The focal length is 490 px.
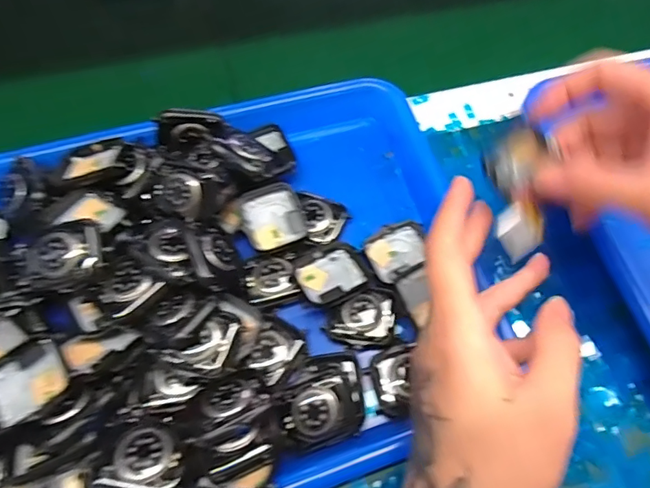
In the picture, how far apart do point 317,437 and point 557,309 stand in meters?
0.144

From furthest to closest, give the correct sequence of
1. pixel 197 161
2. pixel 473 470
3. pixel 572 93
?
1. pixel 197 161
2. pixel 572 93
3. pixel 473 470

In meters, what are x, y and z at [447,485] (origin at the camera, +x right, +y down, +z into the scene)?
(0.048, 0.093, 0.197)

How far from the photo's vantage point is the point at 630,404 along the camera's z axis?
29.1 centimetres

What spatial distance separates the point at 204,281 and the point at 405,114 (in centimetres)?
18.4

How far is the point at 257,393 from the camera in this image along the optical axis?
0.896ft

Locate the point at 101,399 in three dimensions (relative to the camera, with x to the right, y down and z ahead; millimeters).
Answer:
(-114, 79, 278)

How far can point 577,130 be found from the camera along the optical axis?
26.0cm

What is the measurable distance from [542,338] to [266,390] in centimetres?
14.5

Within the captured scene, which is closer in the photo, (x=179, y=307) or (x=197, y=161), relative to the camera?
(x=179, y=307)

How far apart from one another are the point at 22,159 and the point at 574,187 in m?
0.333

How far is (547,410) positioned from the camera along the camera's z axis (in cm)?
19.3

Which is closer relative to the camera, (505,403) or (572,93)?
(505,403)

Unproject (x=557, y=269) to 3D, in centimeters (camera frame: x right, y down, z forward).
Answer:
(16.4, 1.7, 33.3)

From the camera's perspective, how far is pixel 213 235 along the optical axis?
12.16 inches

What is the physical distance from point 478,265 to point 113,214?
8.85 inches

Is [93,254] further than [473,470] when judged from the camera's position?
Yes

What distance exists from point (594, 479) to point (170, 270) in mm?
267

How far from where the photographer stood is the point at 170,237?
0.300m

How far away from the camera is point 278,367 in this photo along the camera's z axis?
0.297 meters

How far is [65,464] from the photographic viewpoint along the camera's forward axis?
27.7 centimetres

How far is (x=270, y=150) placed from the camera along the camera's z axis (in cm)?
34.6

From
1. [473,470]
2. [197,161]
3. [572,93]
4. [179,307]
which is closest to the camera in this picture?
[473,470]
